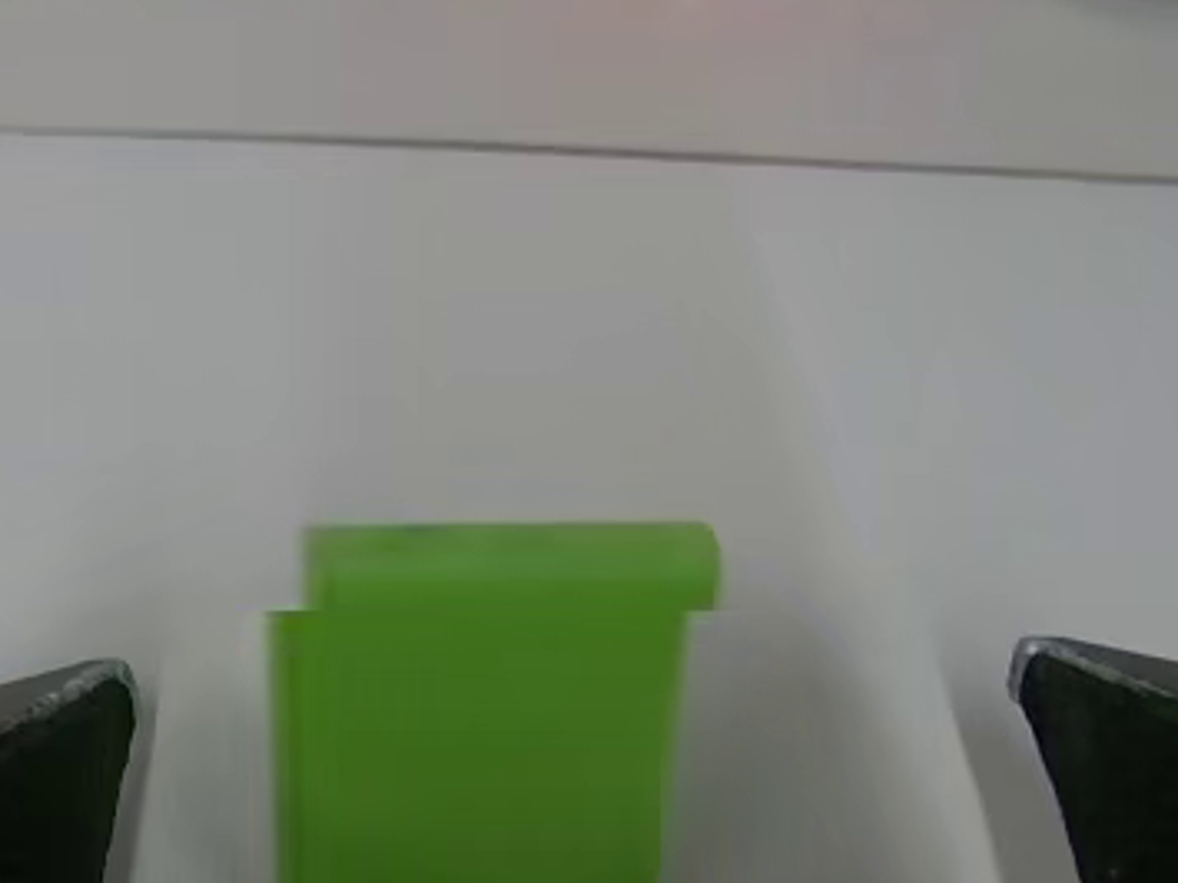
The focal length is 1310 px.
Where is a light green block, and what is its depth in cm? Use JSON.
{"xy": [479, 718], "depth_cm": 9.9}
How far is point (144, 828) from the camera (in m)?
0.108
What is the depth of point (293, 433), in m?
0.144
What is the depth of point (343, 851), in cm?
10.2
